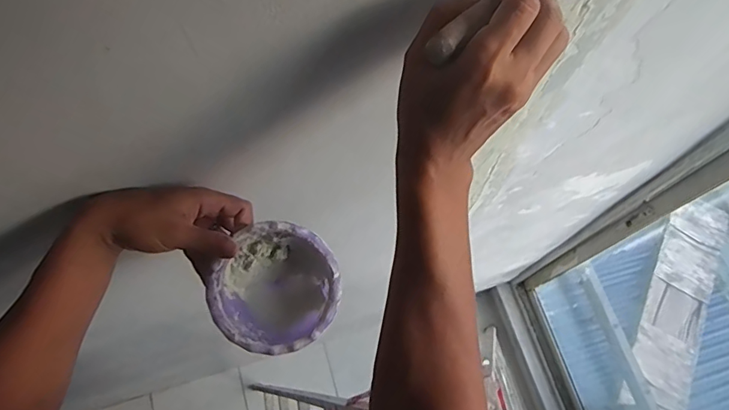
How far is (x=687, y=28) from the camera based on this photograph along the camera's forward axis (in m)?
0.50

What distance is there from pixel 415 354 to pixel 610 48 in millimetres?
374

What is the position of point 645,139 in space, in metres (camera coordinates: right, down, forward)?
(0.516, -0.119, 0.871)

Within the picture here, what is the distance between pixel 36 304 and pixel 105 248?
7.1 centimetres

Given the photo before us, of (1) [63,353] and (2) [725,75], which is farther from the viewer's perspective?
(2) [725,75]

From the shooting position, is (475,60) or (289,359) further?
(289,359)

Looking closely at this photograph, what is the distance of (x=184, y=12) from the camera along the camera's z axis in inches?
11.18

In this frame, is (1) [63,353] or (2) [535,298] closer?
(1) [63,353]

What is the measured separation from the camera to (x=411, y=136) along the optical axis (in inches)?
13.27

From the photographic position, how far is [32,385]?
415mm

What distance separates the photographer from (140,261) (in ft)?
2.57

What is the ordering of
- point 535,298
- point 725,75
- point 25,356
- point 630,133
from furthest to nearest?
point 535,298
point 630,133
point 725,75
point 25,356

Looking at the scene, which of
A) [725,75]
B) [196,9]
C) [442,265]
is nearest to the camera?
[196,9]

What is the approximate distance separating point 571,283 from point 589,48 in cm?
151.2

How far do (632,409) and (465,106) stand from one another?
181.1cm

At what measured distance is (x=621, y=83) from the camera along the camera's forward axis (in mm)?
581

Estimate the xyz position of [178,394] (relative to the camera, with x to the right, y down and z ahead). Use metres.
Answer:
(-0.805, 0.820, 2.056)

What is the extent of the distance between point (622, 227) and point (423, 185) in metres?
1.31

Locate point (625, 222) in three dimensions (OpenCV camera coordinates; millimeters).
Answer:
(745, 49, 1358)

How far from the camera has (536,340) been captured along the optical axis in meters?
2.10

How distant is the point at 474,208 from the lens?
2.850 feet

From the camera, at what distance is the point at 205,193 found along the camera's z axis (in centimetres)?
45.5

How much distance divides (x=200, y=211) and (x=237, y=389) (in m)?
1.90
